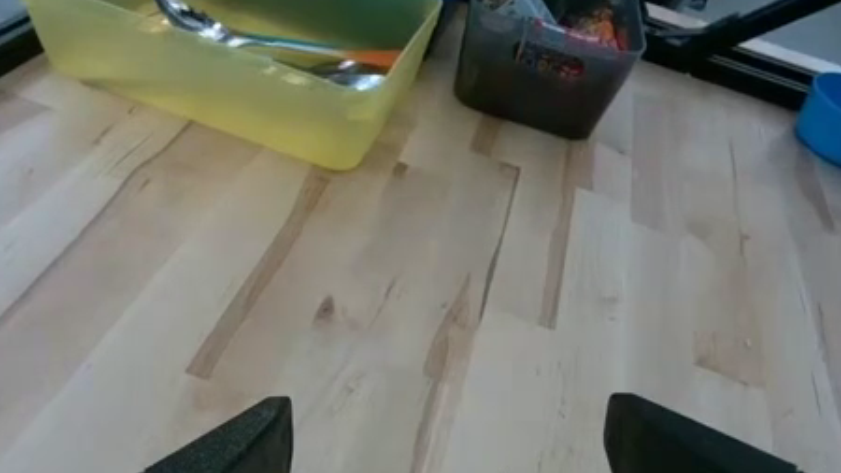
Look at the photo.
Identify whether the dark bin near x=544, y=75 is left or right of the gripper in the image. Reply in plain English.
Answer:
Right for the dark bin.
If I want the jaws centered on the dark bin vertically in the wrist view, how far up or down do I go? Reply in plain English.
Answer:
Offset is 7.0 centimeters up.
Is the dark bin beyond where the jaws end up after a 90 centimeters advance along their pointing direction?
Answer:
No
